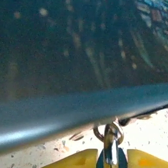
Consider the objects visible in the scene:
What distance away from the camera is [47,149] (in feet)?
0.359

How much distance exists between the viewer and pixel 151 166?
0.075 m

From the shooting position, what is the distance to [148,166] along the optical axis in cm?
7.5

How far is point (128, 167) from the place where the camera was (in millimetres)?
75

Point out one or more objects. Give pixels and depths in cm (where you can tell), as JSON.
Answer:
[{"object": "box", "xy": [34, 17]}, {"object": "shiny padlock", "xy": [110, 143], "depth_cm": 7.5}]

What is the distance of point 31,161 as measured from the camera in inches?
4.01

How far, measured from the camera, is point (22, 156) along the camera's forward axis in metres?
0.100
